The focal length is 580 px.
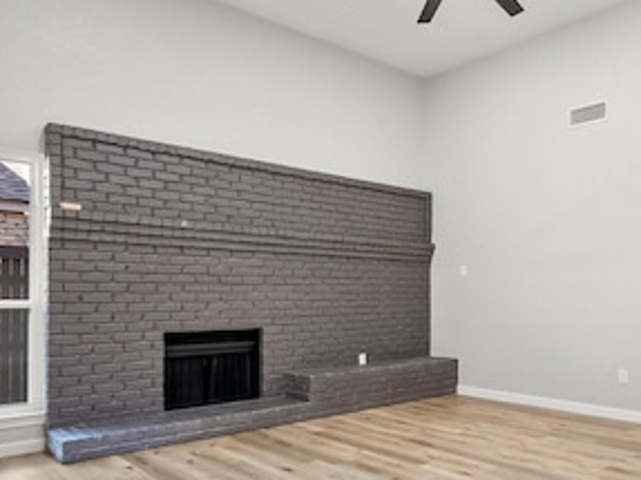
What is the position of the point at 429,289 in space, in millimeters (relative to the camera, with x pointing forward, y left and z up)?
(6678, -1328, -599)

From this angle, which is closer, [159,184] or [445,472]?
[445,472]

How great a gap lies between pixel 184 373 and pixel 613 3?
489 cm

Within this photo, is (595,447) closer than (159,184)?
Yes

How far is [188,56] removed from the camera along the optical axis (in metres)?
5.33

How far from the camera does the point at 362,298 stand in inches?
242

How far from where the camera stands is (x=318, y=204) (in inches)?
233

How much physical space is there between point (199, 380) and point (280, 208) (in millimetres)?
1729

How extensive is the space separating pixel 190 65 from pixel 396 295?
3.03 m

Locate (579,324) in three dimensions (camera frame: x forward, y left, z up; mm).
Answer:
(5042, -2435, -797)

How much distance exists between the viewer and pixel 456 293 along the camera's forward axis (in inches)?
250

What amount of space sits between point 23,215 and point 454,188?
4.11 metres

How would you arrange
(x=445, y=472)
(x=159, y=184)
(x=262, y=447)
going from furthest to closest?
1. (x=159, y=184)
2. (x=262, y=447)
3. (x=445, y=472)

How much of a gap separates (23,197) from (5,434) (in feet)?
5.66

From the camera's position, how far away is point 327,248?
590cm

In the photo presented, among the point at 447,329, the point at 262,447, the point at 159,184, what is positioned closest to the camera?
the point at 262,447

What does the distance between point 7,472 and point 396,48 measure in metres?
4.98

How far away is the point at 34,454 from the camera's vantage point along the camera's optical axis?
13.9 feet

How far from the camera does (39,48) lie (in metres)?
4.65

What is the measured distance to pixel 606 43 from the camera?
5031mm

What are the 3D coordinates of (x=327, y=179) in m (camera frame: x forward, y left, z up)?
(6.01, -0.12, 0.58)

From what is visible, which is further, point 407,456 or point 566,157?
point 566,157

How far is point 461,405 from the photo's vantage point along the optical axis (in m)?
5.51
